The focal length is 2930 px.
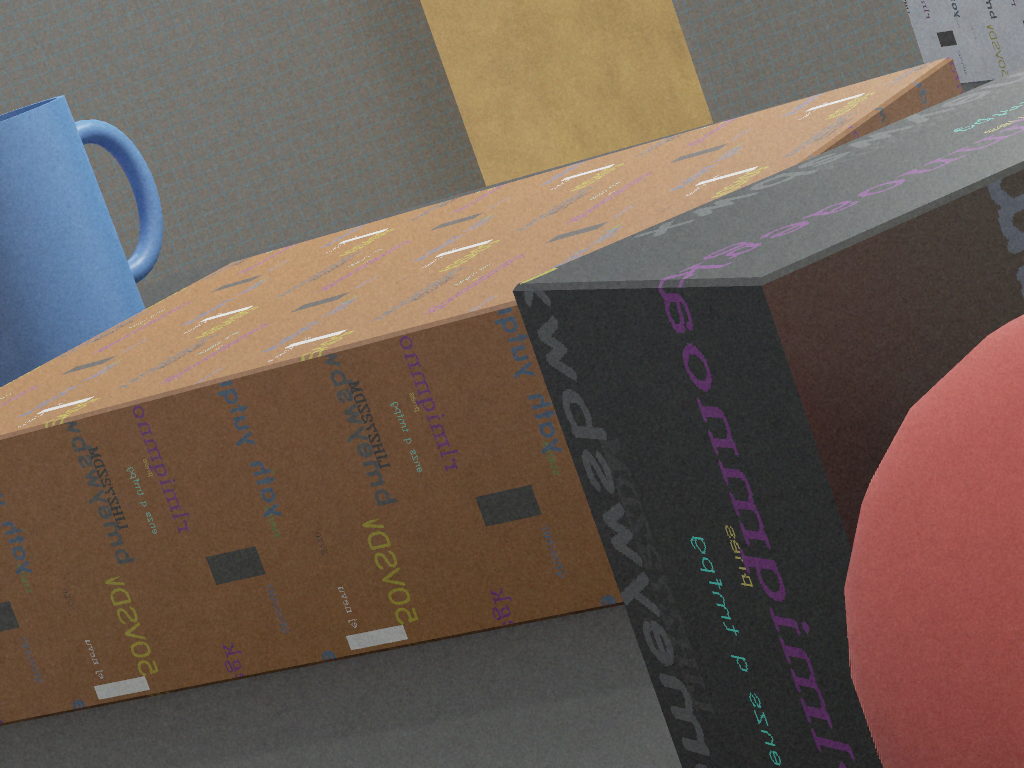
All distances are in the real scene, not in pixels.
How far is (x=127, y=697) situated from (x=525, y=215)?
137mm

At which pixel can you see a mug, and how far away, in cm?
(65, 236), 113.3 cm

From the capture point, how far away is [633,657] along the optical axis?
0.507 meters

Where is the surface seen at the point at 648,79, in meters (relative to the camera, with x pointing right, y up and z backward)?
(0.133, 0.296, -2.851)

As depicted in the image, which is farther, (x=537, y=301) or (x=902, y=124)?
(x=902, y=124)

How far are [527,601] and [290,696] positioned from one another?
1.99 inches

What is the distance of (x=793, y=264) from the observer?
350 millimetres

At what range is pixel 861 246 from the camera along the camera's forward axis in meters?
0.353

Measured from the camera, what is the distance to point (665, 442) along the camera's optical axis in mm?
387

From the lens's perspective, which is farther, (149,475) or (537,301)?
(149,475)

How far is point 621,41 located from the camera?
282.2 centimetres

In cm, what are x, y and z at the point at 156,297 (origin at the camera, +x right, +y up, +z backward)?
(-15.9, 3.9, -131.3)

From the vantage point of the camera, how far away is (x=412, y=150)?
10.157 ft

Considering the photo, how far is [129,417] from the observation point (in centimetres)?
57.8

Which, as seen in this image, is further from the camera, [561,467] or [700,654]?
[561,467]

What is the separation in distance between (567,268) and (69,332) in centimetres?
74.5

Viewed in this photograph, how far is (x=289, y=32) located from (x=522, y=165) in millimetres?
452

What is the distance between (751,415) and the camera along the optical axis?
36.3cm
